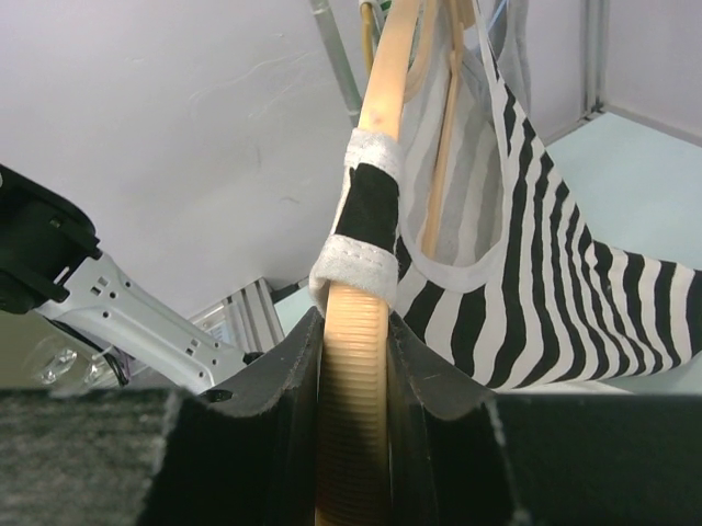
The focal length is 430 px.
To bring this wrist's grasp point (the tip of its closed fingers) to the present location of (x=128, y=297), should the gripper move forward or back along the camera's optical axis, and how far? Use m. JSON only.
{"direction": "forward", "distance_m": 0.241}

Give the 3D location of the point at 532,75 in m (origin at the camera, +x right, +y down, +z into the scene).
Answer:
(0.318, -0.343, 0.765)

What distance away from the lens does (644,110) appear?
75.0 cm

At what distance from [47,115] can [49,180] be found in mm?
90

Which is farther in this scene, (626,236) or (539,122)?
(539,122)

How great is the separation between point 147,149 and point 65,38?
15.5 centimetres

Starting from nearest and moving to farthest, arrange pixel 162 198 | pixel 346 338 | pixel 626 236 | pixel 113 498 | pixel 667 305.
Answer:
1. pixel 113 498
2. pixel 346 338
3. pixel 667 305
4. pixel 626 236
5. pixel 162 198

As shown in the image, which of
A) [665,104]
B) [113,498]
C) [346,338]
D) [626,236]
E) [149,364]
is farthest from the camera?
[665,104]

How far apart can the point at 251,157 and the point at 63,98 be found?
25.1cm

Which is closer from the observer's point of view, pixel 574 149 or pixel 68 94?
pixel 68 94

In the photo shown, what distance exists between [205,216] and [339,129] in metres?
0.260

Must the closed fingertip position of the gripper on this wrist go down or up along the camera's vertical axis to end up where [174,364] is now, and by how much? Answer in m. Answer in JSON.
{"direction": "down", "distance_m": 0.080}

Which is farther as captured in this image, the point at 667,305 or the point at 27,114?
the point at 27,114

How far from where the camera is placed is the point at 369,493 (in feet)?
0.325

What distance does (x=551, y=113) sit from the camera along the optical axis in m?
0.828

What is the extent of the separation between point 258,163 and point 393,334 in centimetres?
61.8

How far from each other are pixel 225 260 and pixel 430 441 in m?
0.748

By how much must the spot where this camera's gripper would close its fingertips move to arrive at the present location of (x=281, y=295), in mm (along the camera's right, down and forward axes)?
(-133, 37, 625)

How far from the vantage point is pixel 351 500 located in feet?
0.326

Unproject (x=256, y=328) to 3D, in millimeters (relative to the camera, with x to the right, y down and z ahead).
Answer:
(-169, 106, 727)

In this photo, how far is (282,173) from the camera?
70.6cm

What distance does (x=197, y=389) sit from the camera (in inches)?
16.98

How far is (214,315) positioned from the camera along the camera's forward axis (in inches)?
31.11

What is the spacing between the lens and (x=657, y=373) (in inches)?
18.09

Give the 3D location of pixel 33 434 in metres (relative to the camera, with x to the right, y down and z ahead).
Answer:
(-0.025, 0.013, 0.033)

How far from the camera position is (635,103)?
76.0 centimetres

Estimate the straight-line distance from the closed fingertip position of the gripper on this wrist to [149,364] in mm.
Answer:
340
